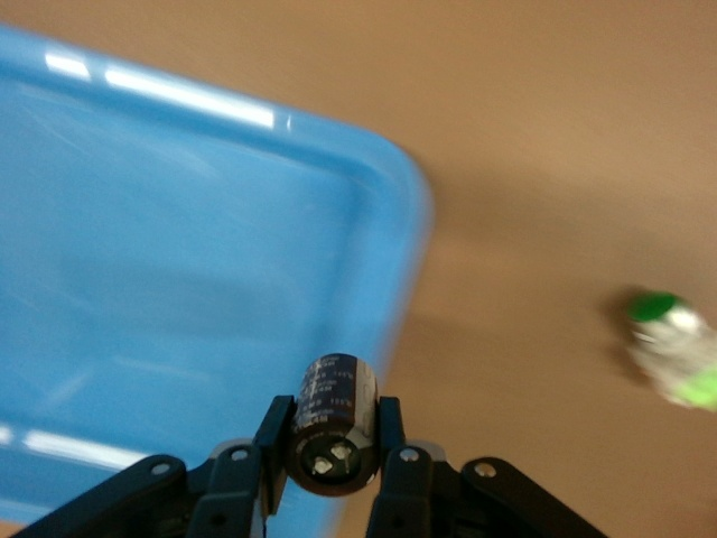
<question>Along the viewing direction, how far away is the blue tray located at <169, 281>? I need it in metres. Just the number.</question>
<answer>0.242</answer>
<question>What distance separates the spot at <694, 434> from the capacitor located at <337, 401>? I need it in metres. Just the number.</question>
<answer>0.266</answer>
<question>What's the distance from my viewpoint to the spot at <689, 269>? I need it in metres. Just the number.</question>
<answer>0.245</answer>
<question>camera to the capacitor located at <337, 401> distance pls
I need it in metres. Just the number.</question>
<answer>0.142</answer>
